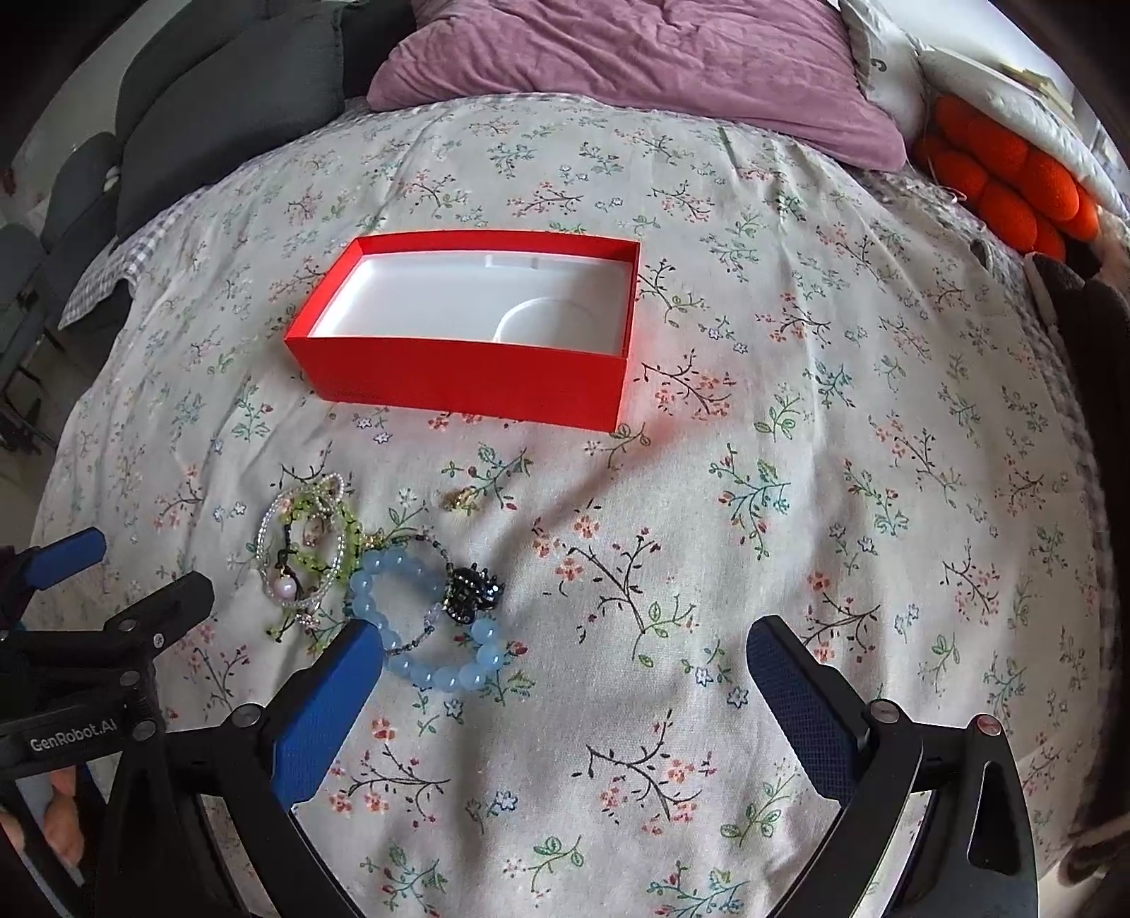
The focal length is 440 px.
The dark beaded charm at pixel [471, 595] is approximately 0.9 in in width.
Looking through the camera, the dark beaded charm at pixel [471, 595] is about 7.1 in away.
